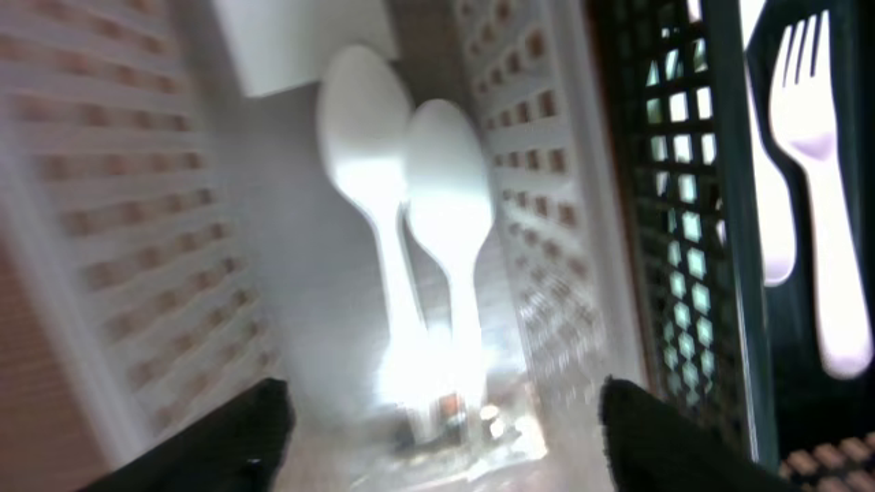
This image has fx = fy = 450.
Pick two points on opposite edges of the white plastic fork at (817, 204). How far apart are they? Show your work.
Physical span ≈ 15.2 cm
Opposite edges: (794, 29), (841, 377)
Span in the image = √((841 - 794)² + (377 - 29)²) = 351 px
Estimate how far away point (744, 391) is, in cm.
12.6
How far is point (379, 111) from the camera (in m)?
0.17
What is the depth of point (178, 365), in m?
0.12
